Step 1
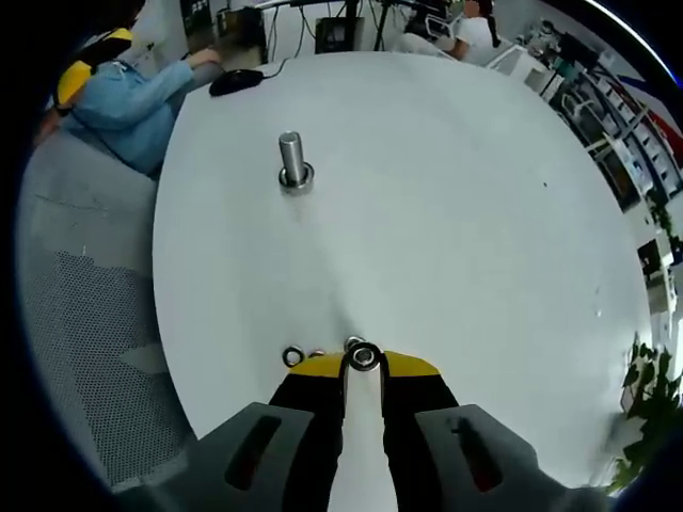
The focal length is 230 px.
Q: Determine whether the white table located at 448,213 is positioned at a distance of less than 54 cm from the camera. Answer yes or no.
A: Yes.
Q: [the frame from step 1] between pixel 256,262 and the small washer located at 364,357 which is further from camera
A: Pixel 256,262.
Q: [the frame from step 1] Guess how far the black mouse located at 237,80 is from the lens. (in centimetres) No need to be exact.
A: 28 cm.
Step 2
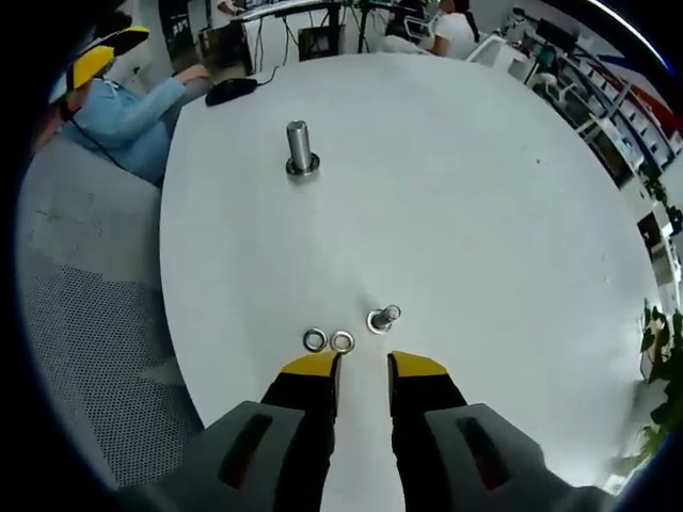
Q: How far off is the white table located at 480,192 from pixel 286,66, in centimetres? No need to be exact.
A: 51 cm.
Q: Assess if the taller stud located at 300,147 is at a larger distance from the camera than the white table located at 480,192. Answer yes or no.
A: No.
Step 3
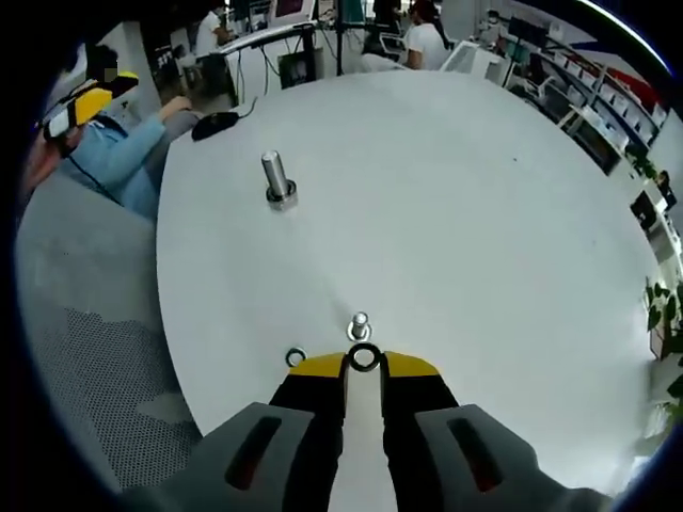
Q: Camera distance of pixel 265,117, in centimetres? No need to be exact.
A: 37 cm.
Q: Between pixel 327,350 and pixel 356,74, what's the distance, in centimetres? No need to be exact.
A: 69 cm.
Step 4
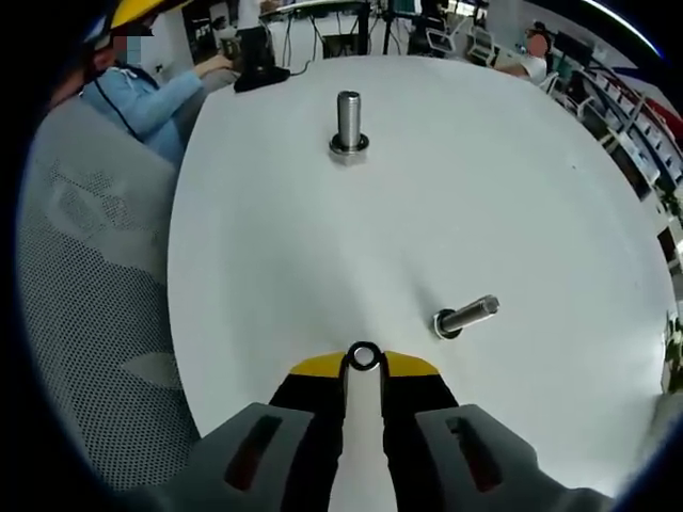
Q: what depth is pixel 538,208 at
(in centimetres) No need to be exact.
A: 19 cm.
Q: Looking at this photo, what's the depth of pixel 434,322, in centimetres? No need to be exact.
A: 13 cm.
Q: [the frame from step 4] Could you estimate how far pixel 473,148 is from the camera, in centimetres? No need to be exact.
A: 22 cm.
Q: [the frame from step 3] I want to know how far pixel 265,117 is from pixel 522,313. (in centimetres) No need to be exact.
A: 52 cm.
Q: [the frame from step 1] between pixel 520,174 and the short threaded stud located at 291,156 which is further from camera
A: Pixel 520,174.
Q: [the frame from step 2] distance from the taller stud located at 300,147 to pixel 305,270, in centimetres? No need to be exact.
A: 11 cm.
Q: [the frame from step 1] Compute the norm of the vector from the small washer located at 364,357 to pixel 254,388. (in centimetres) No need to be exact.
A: 12 cm.
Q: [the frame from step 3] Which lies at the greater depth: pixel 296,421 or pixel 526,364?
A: Pixel 526,364.
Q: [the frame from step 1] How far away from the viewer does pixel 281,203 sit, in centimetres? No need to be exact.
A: 22 cm.
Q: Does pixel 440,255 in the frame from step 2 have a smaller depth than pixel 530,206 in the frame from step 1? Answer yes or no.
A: Yes.
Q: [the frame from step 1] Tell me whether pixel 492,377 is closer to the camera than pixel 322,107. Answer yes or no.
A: Yes.
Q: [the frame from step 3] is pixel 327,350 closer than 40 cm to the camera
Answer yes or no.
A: Yes.
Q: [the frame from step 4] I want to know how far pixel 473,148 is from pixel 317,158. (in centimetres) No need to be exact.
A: 18 cm.
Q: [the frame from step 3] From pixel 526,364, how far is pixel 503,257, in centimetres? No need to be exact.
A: 12 cm.
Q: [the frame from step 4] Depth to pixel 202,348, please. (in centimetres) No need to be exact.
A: 12 cm.
